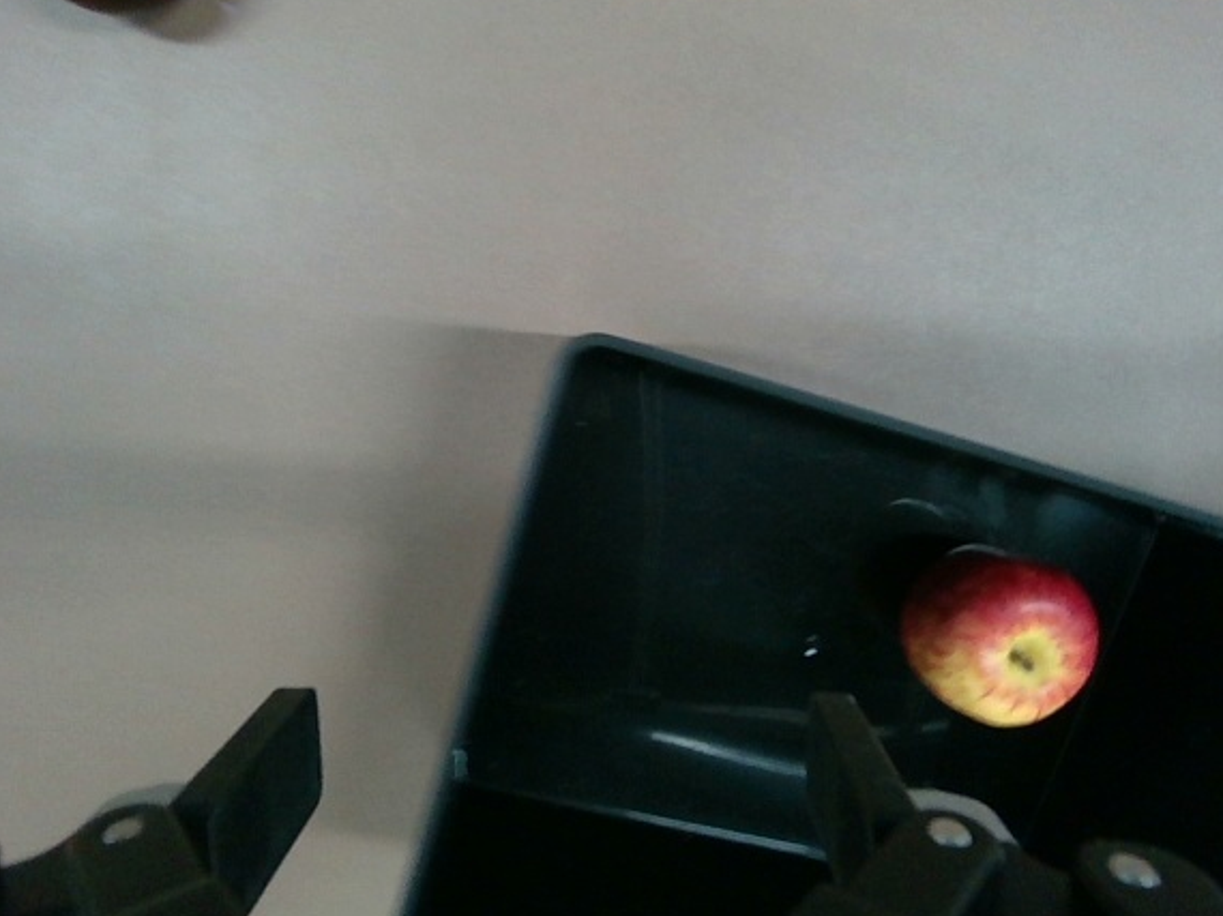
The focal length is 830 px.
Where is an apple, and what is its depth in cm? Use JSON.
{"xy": [998, 629], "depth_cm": 34.2}
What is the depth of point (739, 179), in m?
0.360
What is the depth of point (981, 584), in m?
0.351
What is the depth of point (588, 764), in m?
0.405
